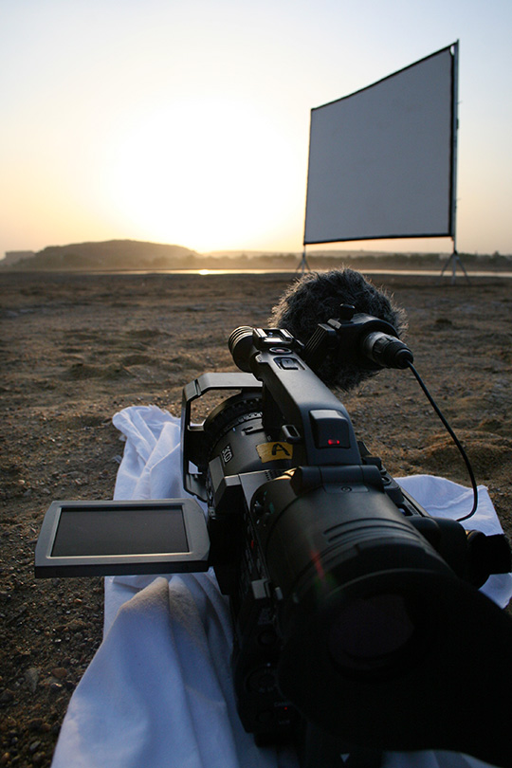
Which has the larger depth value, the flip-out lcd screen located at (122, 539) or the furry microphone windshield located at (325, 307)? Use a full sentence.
For the flip-out lcd screen located at (122, 539) versus the furry microphone windshield located at (325, 307), the deeper object is the furry microphone windshield.
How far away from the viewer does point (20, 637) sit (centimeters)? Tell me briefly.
Point (20, 637) is at a depth of 47.9 cm.
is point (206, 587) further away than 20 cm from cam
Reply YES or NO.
YES
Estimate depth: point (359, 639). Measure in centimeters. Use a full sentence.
From the viewpoint of this photo, point (359, 639) is 29.5 cm away.
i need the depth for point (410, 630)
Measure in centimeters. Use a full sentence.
Seen from the camera, point (410, 630) lies at a depth of 29.6 cm.
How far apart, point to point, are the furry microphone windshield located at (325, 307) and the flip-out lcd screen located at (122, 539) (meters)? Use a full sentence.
From the furry microphone windshield located at (325, 307) to the flip-out lcd screen located at (122, 539) it is 0.241 m.
